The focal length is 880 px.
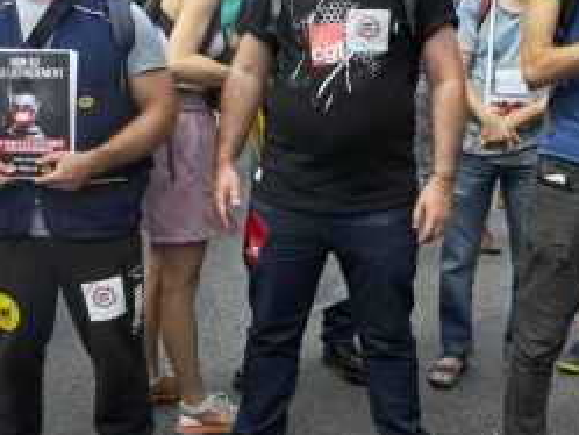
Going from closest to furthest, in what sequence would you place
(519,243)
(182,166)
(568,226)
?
1. (568,226)
2. (182,166)
3. (519,243)

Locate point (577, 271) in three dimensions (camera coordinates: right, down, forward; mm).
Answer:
(916, 168, 2779)

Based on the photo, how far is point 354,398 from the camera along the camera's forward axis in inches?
154

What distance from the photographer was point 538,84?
9.05 ft

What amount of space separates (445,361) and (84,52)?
2.23 metres

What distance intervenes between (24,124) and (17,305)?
1.93 ft

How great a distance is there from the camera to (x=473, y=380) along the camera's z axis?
13.4ft

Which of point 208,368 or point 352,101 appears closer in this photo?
point 352,101

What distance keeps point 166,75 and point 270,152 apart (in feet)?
1.41

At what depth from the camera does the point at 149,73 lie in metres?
2.88

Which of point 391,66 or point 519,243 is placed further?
point 519,243

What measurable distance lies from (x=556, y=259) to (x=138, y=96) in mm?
1447

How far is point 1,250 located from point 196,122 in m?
0.99

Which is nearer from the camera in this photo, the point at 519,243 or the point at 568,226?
the point at 568,226

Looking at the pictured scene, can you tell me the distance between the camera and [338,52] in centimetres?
277

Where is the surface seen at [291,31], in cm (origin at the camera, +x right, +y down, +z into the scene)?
(1, -61, 285)

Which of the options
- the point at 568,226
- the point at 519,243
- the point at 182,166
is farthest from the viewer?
the point at 519,243

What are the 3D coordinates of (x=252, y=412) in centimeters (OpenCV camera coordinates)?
(-12, 66, 308)

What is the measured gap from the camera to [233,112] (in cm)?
300

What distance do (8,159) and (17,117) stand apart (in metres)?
0.14

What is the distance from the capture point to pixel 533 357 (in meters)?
2.82

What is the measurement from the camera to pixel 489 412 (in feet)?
12.3

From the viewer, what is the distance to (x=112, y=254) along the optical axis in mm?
2892
